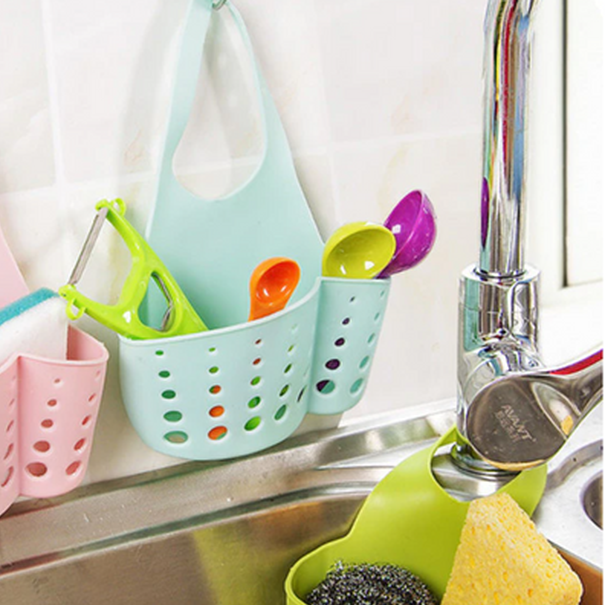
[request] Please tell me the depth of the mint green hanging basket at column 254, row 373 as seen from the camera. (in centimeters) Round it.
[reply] 69 cm.
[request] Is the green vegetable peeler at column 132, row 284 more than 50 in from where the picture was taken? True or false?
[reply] False
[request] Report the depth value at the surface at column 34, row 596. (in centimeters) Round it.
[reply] It's about 71 cm away.
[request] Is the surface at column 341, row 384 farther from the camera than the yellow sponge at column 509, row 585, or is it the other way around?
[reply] The surface at column 341, row 384 is more distant.
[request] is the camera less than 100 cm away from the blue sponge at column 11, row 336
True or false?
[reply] True
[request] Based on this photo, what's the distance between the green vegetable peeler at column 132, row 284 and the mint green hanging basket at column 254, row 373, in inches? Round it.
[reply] About 3 in.
